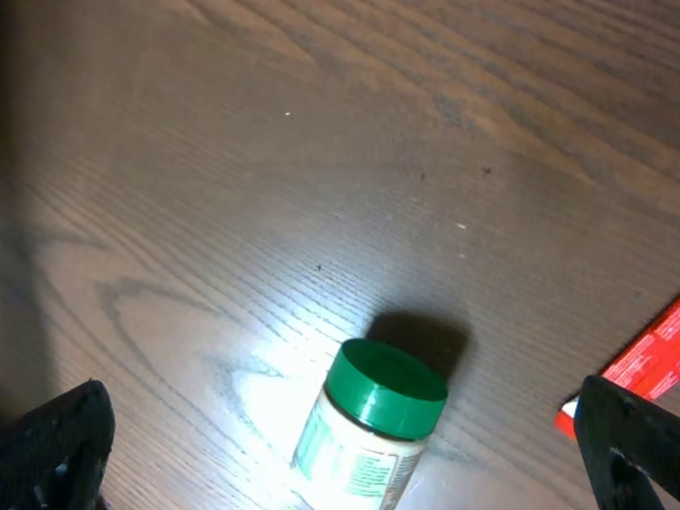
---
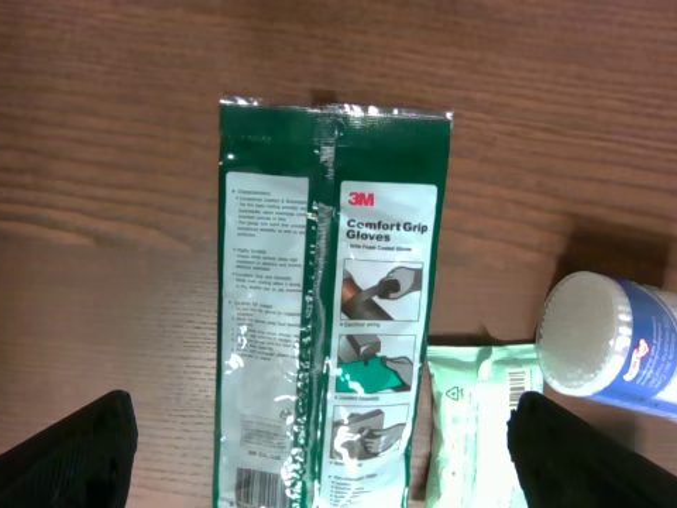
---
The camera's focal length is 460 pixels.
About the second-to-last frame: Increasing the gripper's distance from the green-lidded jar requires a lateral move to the left.
